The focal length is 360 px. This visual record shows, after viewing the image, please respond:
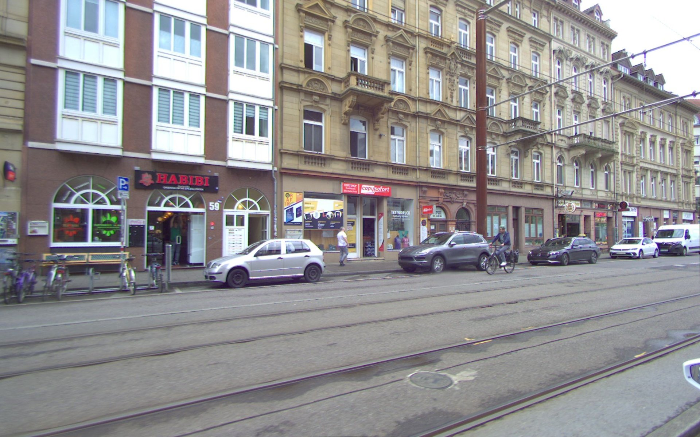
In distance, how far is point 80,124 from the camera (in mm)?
12453

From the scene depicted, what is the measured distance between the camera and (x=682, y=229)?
93.7ft

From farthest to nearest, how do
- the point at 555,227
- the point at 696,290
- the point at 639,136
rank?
the point at 639,136 > the point at 555,227 > the point at 696,290

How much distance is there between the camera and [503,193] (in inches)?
975

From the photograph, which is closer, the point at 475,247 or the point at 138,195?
the point at 138,195

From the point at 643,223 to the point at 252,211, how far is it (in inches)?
1515

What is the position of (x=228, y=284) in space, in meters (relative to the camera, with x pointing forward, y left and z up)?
(10.70, 3.70, -1.83)

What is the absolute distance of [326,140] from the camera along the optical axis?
58.5 feet

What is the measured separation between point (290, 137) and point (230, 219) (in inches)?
193

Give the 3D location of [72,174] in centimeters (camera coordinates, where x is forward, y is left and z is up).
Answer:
(1283, 1001, 160)

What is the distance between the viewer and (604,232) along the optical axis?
32439mm

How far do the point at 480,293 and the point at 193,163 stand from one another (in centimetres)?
1201

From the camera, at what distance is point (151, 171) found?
13.8 metres

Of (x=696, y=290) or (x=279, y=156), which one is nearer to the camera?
(x=696, y=290)

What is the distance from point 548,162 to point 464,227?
33.7 ft

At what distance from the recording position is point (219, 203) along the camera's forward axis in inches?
597

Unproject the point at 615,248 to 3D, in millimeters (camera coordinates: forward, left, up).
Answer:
(24756, -18097, -1805)

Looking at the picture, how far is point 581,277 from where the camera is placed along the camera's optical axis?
11220 millimetres

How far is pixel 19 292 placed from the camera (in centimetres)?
854

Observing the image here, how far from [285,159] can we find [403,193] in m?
7.06

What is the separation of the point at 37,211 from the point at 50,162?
5.44 ft

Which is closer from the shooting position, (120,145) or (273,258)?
(273,258)

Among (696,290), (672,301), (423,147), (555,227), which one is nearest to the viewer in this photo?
(672,301)
